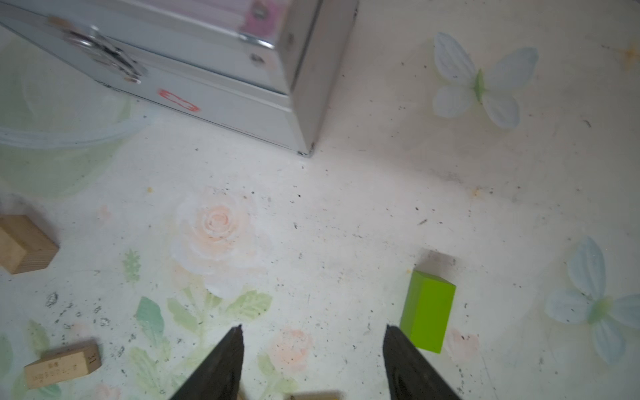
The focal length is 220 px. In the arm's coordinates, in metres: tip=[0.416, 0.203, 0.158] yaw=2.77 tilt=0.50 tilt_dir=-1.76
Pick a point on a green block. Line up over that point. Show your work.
Green block: at (430, 296)
Where the gripper would land: (324, 264)
Offset right in the picture ~ 0.097 m
Offset up in the picture ~ -0.019 m
Picture right, in the arm's axes = (cos(yaw), sin(yaw)) = (cos(2.77), sin(2.77)) = (-0.932, 0.363)
Picture up, in the arm's axes = (-sin(yaw), cos(yaw)) = (-0.363, -0.932)
Move = offset right * picture right + offset up * picture up = 0.097 * (-0.932, 0.363) + (-0.019) * (-0.363, -0.932) = (-0.084, 0.053) m
Goal = tip + move = (0.416, 0.203) + (-0.084, 0.053) = (0.332, 0.256) m
Distance to move = sqrt((-0.084)**2 + 0.053**2) = 0.099 m
Lined up to begin with (within 0.02 m)? 0.099 >= 0.02, so no
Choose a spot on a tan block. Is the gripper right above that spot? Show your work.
Tan block: at (72, 364)
Where the gripper would land: (324, 264)
Offset right in the picture ~ -0.276 m
Offset up in the picture ~ -0.102 m
Picture right, in the arm's axes = (cos(yaw), sin(yaw)) = (cos(2.77), sin(2.77)) = (-0.932, 0.363)
Picture up, in the arm's axes = (-sin(yaw), cos(yaw)) = (-0.363, -0.932)
Move = offset right * picture right + offset up * picture up = -0.276 * (-0.932, 0.363) + (-0.102) * (-0.363, -0.932) = (0.294, -0.005) m
Goal = tip + move = (0.416, 0.203) + (0.294, -0.005) = (0.710, 0.198) m
Distance to move = sqrt(0.294**2 + (-0.005)**2) = 0.294 m
Lined up (within 0.02 m)? 0.294 >= 0.02, so no
